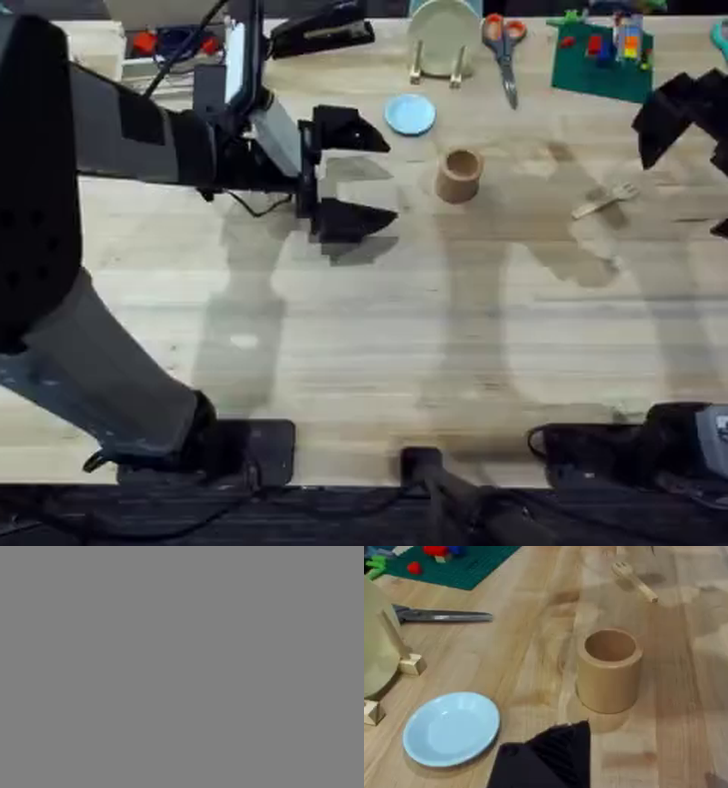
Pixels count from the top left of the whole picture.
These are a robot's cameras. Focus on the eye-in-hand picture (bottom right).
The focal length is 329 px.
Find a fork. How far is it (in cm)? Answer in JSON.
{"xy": [635, 580], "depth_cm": 45.9}
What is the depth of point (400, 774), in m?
0.261
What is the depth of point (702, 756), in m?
0.272
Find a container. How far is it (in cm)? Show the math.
Pixel: (451, 725)
Endpoints: (404, 729), (498, 729)
Size in pixels = 498 - 404 = 94 px
Physical size ≈ 7.8 cm
Depth = focal length · physical size / size in pixels = 329 · 7.8 / 94 = 27.3 cm
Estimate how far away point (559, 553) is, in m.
0.523
